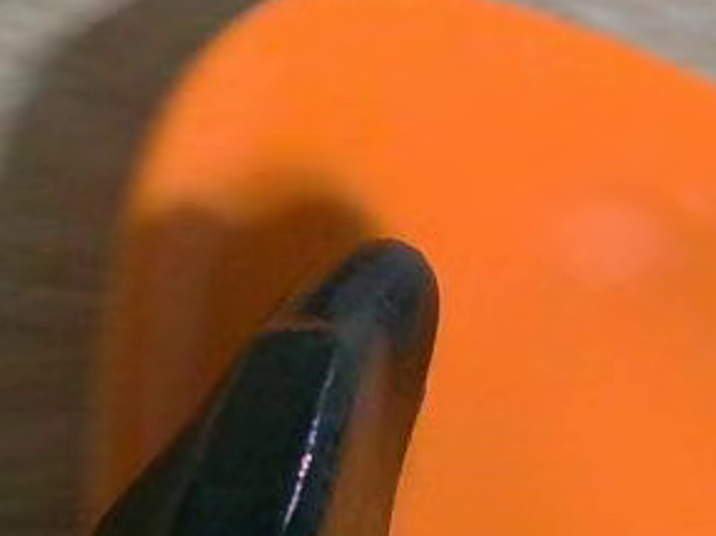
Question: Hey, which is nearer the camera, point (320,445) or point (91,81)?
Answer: point (320,445)

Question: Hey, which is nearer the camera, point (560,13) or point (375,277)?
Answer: point (375,277)

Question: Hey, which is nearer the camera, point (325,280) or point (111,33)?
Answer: point (325,280)

